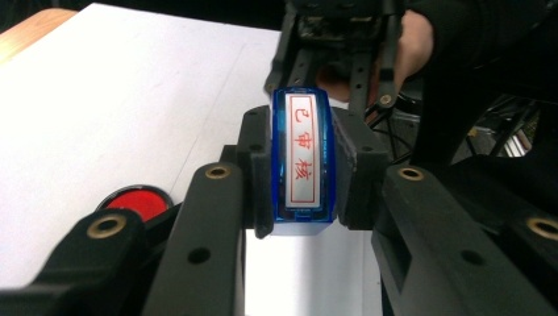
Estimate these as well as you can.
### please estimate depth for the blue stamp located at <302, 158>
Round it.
10 centimetres

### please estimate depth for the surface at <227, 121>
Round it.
34 centimetres

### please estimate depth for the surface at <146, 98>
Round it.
36 centimetres

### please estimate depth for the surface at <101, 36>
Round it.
45 centimetres

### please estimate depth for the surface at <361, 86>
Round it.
17 centimetres

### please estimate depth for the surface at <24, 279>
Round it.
22 centimetres

